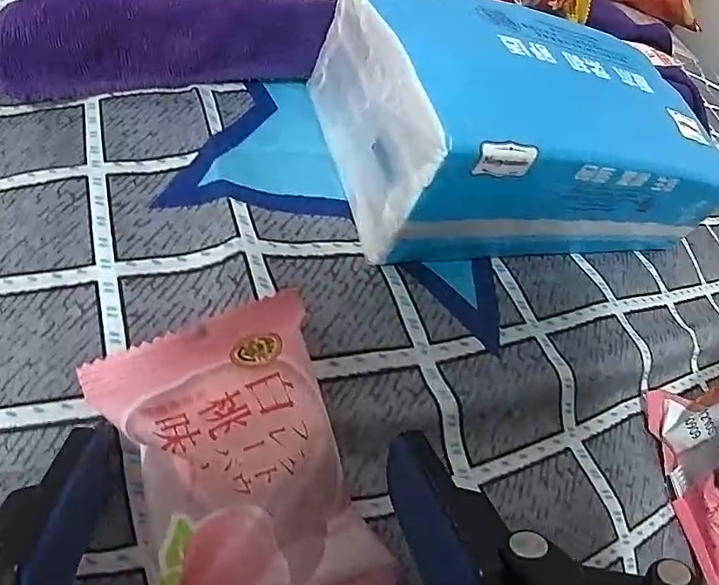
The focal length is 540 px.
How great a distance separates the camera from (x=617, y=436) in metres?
0.16

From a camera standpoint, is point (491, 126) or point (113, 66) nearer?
point (491, 126)

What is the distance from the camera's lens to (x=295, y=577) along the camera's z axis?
102mm

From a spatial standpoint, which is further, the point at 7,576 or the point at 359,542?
the point at 359,542

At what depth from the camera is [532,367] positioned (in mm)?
161

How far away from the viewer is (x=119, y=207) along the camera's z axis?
14.7 centimetres

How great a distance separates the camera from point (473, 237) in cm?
16.2

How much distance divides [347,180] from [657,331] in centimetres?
13.4

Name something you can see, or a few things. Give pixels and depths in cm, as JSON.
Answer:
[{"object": "peach packet", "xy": [248, 473], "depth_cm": 10.4}]

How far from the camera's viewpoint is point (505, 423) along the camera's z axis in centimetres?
14.8

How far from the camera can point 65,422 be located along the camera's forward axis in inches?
4.28

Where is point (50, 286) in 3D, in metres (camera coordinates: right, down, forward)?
(-0.082, -0.002, 0.127)

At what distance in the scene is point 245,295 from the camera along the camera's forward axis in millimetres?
141

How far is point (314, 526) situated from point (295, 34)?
0.527 feet

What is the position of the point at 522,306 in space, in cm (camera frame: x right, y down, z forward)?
(5.5, 0.4, 17.3)

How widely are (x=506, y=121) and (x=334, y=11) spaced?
87mm

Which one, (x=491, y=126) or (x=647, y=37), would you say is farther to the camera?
(x=647, y=37)

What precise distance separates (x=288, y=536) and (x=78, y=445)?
47mm
